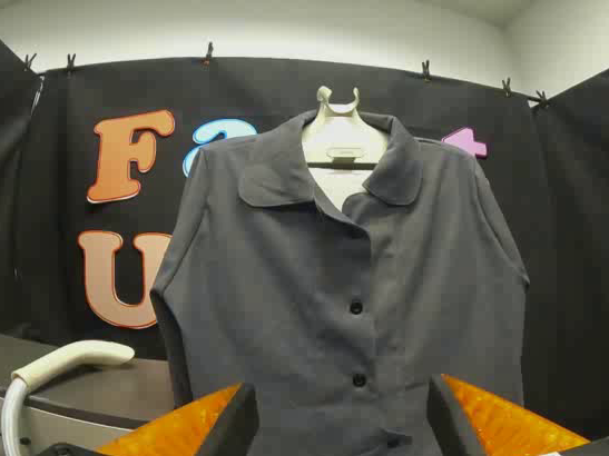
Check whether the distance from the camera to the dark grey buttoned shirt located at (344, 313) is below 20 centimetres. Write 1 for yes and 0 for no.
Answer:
0
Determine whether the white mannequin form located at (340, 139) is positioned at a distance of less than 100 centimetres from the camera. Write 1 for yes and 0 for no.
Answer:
1
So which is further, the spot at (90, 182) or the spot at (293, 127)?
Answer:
the spot at (90, 182)
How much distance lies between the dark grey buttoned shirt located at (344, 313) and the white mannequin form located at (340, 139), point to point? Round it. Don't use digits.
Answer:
twenty-seven centimetres
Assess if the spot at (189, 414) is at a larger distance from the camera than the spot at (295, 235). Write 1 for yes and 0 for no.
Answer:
0
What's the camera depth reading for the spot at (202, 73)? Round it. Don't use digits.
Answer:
one hundred nineteen centimetres
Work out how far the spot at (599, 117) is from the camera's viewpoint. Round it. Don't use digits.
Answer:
ninety-nine centimetres
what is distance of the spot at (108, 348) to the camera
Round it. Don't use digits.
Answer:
fifty-five centimetres
